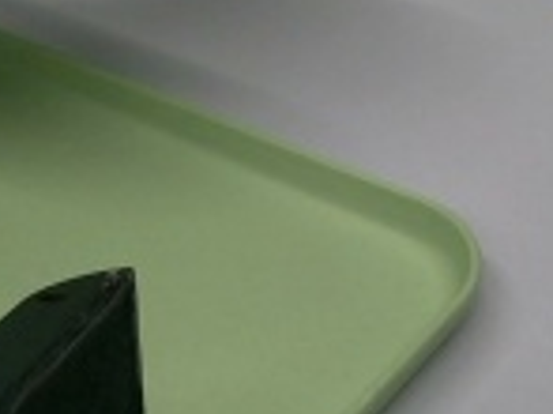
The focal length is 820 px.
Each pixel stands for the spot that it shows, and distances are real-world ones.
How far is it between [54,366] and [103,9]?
36.3cm

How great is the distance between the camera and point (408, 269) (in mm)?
237

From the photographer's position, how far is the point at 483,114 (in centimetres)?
31.8

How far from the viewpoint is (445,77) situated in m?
0.345

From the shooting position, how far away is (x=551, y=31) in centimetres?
37.6

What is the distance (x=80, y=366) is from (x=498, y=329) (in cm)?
16.5

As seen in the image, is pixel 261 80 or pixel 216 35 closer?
pixel 261 80

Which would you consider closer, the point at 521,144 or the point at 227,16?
the point at 521,144

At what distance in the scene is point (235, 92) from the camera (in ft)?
1.125

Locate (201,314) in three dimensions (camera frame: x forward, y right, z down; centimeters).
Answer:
(23.0, -2.0, 3.0)

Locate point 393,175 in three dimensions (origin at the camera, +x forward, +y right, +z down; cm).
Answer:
(28.8, 4.2, -1.1)

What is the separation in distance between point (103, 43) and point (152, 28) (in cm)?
2.6

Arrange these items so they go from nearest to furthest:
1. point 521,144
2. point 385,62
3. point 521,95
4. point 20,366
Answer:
point 20,366
point 521,144
point 521,95
point 385,62

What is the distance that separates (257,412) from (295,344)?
0.024m

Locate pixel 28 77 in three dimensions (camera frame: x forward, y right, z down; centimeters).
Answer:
(34.9, -9.9, -5.2)

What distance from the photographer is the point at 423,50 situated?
365 mm

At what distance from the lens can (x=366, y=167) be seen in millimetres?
294

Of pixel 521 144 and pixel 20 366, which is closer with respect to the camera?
pixel 20 366

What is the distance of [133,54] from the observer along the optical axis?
37.4 cm

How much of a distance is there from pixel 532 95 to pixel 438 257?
12.4cm

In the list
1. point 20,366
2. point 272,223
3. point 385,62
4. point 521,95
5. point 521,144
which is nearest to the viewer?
point 20,366

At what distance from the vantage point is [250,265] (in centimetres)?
24.6

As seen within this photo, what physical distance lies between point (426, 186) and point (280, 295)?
77mm
